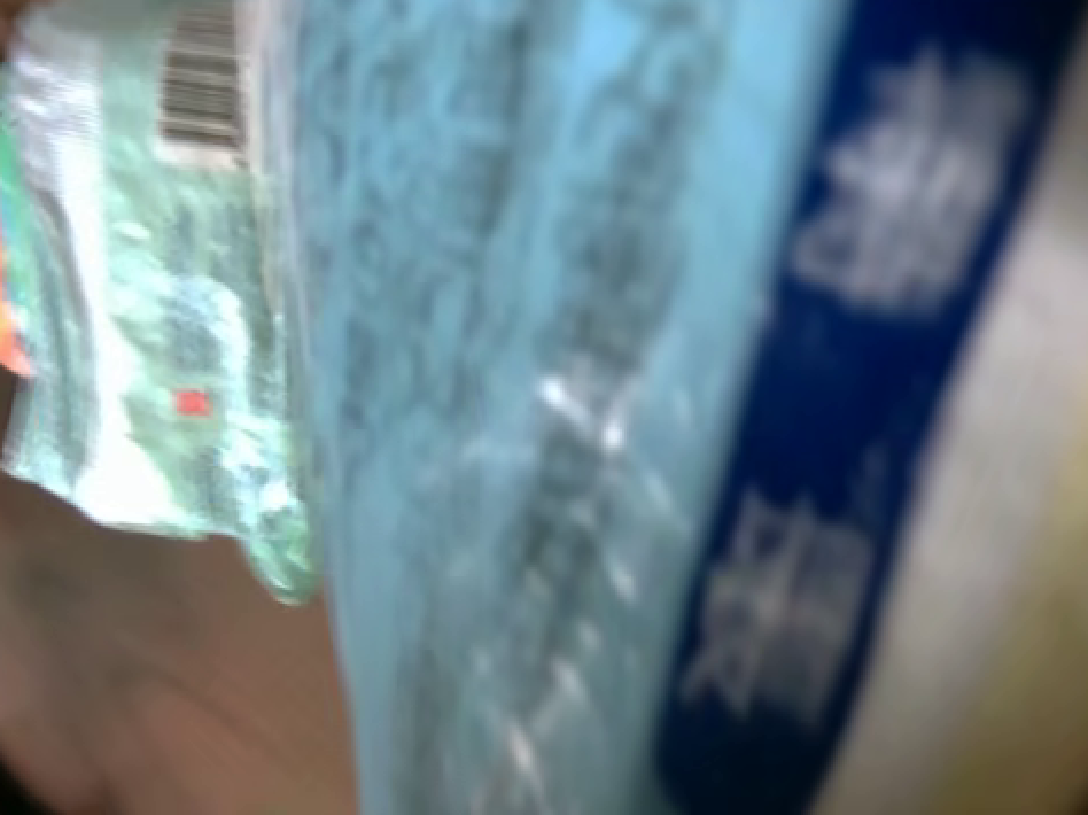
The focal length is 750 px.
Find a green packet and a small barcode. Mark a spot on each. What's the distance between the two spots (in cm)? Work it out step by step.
Green packet: pixel (150, 423), depth ~ 13.7 cm
Small barcode: pixel (200, 118), depth ~ 11.9 cm
Gap across the image ~ 5.3 cm
Depth gap = 13.7 - 11.9 = 1.8 cm
Distance = sqrt(gap across the image**2 + depth gap**2) = sqrt(5.3**2 + 1.8**2) = 5.6 cm
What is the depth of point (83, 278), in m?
0.127
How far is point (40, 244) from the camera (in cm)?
12.7
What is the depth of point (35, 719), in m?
0.377
